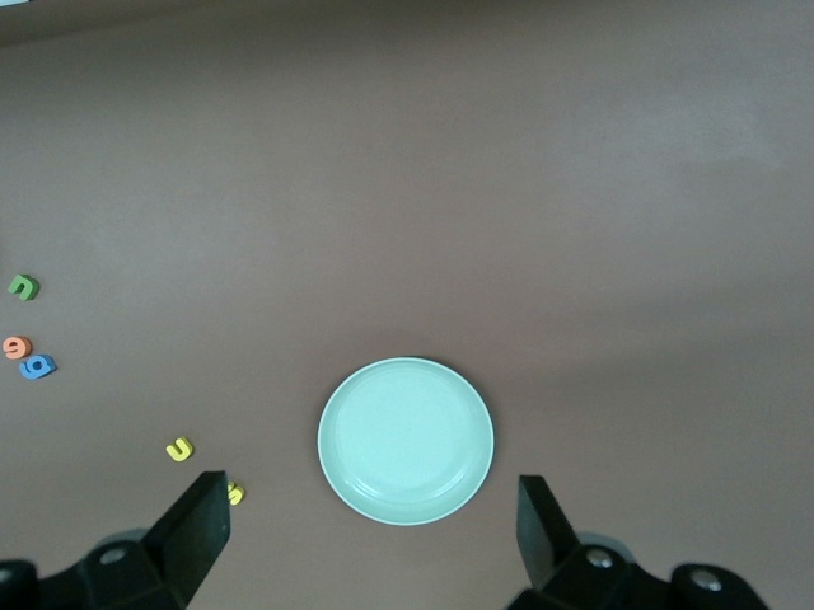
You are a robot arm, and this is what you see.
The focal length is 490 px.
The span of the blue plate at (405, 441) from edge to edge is 19.7 centimeters.
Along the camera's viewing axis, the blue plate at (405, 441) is 57.4 centimeters out.
